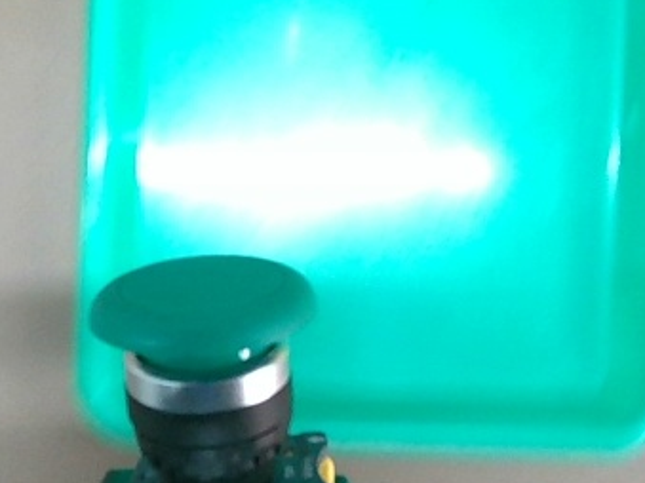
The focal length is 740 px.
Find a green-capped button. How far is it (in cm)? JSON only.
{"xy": [195, 314], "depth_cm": 12.7}
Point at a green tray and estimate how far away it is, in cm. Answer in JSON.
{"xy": [394, 18], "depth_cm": 32.1}
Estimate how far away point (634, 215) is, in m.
0.320
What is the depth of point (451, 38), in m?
0.322
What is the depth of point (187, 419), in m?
0.122
